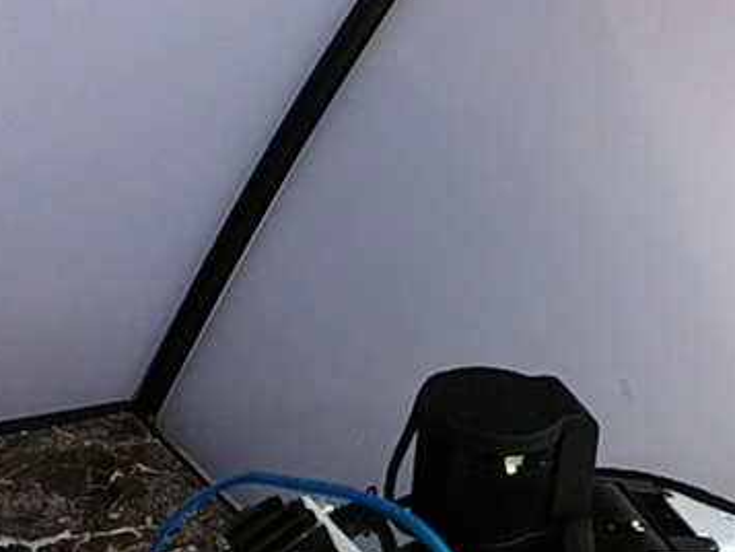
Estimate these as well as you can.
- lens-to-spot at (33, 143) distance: 585 mm
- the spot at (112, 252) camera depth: 760 mm
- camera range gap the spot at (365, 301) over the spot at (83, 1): 310 mm
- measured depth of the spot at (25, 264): 661 mm
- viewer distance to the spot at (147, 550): 686 mm
